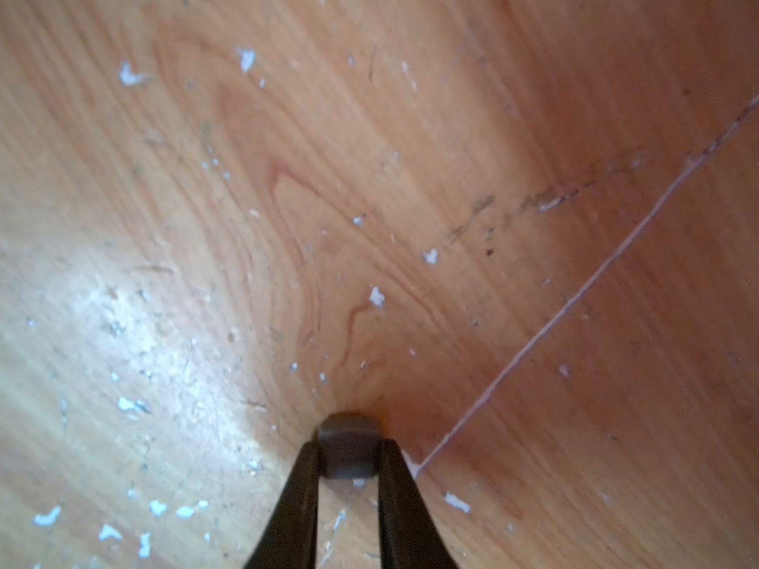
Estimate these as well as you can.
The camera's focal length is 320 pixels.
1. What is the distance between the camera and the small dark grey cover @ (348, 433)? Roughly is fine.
around 9 centimetres
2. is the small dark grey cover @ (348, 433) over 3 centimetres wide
no
